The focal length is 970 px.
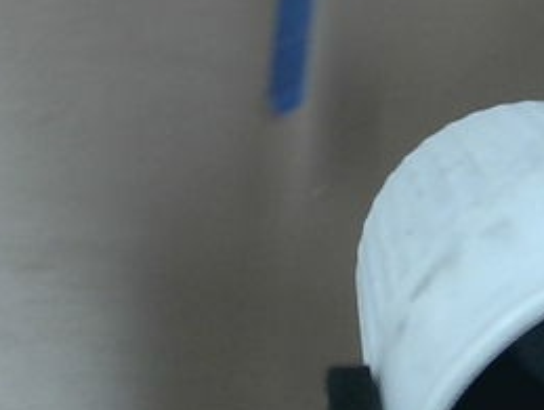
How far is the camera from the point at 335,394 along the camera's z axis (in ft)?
0.503

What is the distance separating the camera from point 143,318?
280 millimetres

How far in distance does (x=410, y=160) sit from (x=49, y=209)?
0.113 metres

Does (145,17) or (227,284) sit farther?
(227,284)

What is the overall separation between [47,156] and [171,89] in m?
0.040

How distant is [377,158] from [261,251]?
0.042 meters

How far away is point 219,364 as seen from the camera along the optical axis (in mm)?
283

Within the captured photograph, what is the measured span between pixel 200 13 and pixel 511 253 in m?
0.133

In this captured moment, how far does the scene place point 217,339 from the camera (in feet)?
0.924

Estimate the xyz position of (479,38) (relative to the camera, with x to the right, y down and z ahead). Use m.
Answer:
(0.055, -0.044, 0.255)

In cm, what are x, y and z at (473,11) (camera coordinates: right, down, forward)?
(5.3, -5.1, 25.3)

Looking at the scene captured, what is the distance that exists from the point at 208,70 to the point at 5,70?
5.6 cm

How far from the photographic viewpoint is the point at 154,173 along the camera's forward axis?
26.9 centimetres

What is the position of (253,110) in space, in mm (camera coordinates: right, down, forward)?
(-5, -26, 265)

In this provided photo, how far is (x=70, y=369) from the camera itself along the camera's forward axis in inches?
11.16

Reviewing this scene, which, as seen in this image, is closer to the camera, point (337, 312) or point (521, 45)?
point (521, 45)

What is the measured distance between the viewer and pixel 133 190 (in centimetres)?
27.0

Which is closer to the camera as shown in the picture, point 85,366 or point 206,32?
point 206,32

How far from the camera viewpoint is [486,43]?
255 millimetres

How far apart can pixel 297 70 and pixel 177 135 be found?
3.7cm

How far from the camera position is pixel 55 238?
0.275m
